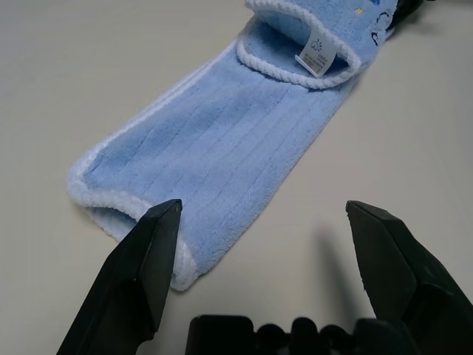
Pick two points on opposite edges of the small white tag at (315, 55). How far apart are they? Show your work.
Actual size ~ 1.9 cm
Edge pixels: (308, 69), (325, 37)
Apparent size = sqrt((325 - 308)**2 + (69 - 37)**2) = 36 px
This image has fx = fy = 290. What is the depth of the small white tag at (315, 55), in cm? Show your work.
Depth = focal length * actual size / apparent size = 290 * 1.9 / 36 = 15.3 cm
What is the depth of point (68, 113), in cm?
16.5
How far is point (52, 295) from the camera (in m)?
0.113
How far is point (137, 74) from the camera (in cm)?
18.2
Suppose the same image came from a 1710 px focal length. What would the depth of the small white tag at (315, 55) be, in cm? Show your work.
Depth = focal length * actual size / apparent size = 1710 * 1.9 / 36 = 90.2 cm
